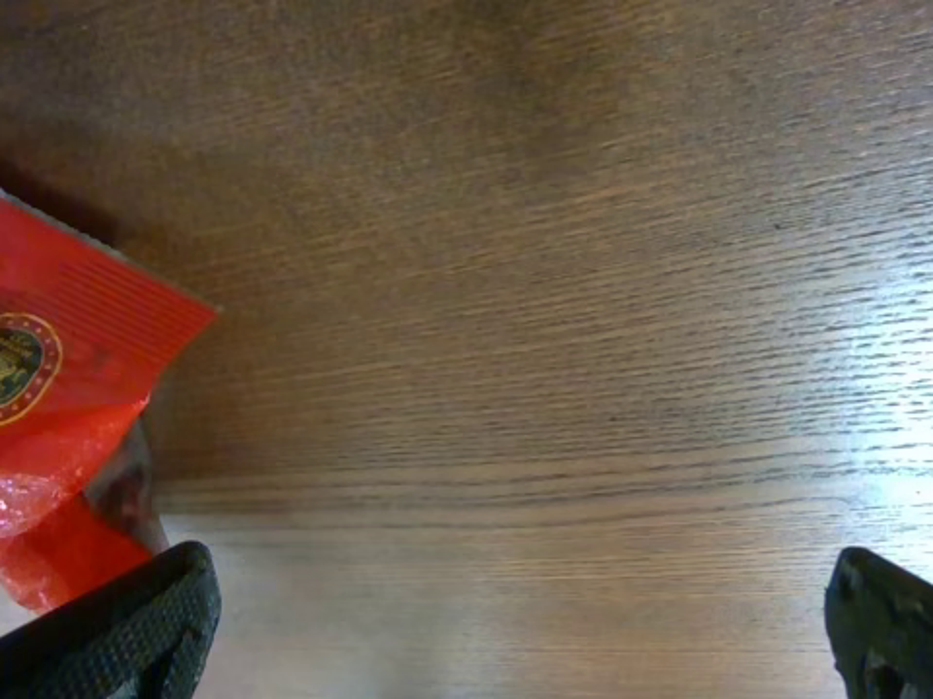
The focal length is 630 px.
- how do i move the hand so it points straight at the red snack packet located at column 47, row 331, left/right and up/down
Use a full sentence.
- In the plane normal to the approach direction, the tool must move to align with the red snack packet located at column 47, row 331 by 11.9 centimetres to the left and 1.0 centimetres up.
- What depth does the camera see the red snack packet located at column 47, row 331 at? Use a full sentence.
- The z-distance from the camera to the red snack packet located at column 47, row 331 is 15.7 centimetres.
